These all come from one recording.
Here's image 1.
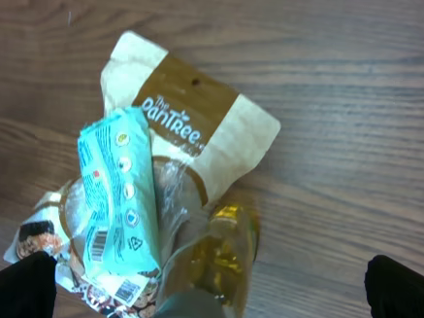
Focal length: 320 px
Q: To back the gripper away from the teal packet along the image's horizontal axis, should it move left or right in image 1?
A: right
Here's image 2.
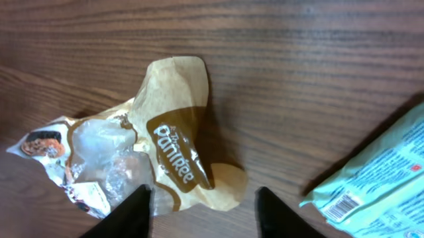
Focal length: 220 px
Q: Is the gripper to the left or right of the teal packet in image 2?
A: left
